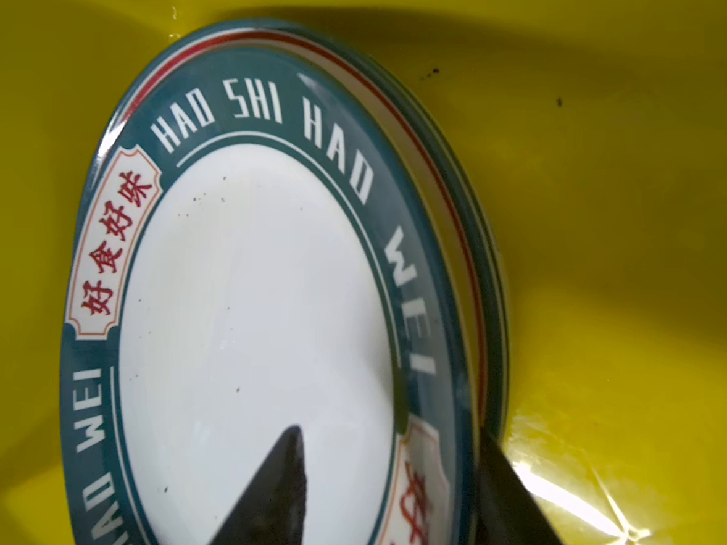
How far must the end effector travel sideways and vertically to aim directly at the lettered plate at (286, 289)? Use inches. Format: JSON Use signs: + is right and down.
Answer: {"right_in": -1.3, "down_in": -0.2}
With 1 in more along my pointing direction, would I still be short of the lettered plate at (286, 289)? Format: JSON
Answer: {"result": true}
